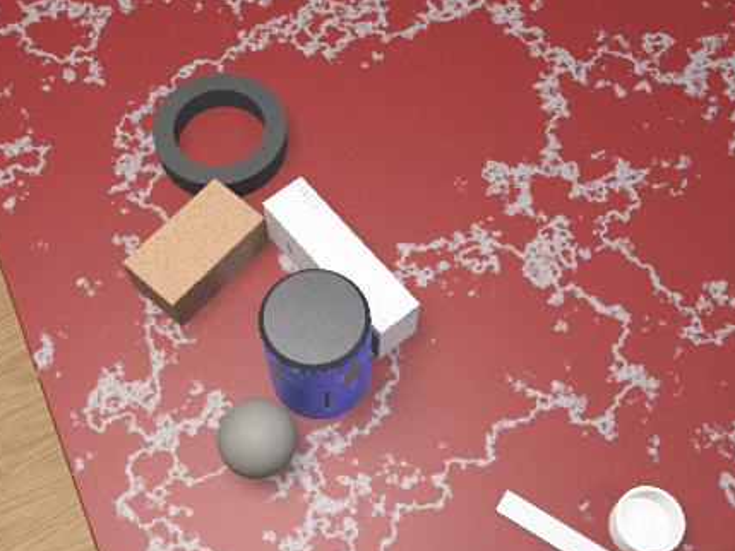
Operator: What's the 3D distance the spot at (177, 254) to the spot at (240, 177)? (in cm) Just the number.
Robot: 9.1
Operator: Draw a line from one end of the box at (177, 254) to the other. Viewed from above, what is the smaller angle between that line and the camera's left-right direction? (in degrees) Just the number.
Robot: 49
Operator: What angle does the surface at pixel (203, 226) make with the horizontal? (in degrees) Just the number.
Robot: 0
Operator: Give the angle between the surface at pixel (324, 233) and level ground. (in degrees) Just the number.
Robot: 0
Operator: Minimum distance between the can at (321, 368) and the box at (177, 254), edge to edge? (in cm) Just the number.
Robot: 6.9
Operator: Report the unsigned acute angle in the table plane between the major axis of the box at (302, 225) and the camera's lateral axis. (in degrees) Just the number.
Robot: 50
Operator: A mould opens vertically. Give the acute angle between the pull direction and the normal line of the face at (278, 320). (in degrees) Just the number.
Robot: 0
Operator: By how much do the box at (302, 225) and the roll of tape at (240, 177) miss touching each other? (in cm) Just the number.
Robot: 4.0
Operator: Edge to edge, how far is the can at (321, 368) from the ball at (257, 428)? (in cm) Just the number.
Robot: 0.7
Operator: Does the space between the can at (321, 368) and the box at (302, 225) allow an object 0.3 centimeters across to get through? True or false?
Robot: true
